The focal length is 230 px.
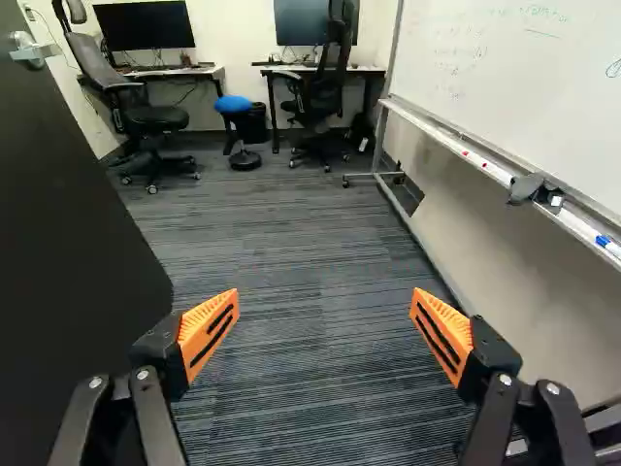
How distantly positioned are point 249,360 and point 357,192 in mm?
1530

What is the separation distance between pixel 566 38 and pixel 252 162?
2.185 metres

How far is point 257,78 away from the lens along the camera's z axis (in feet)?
8.649

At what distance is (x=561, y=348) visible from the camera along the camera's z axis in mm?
722

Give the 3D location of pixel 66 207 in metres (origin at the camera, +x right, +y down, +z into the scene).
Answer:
(-0.649, -0.092, 0.576)

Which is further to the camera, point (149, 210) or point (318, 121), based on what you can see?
point (318, 121)

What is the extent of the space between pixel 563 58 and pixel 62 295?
134.3cm

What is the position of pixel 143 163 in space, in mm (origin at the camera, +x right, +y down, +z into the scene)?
(-1801, -815, 2336)

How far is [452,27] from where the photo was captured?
961 mm

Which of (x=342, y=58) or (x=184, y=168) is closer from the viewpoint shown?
(x=342, y=58)

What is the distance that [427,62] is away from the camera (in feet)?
3.792

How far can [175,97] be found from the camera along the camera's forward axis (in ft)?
8.748

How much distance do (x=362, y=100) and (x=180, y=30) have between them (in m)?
2.002

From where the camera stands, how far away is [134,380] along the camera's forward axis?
3.94 inches

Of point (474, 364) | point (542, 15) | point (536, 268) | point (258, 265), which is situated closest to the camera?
point (474, 364)

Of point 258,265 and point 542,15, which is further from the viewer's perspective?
point 258,265

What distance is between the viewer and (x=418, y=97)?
1260 millimetres

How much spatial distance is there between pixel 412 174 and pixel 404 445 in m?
1.815

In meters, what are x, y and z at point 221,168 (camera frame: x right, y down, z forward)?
(-0.989, -0.759, 2.333)

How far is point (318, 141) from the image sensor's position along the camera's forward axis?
2.631m

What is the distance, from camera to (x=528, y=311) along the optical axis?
0.831 metres

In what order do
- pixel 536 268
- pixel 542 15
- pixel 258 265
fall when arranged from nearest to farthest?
pixel 542 15, pixel 536 268, pixel 258 265

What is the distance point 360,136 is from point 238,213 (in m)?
1.774
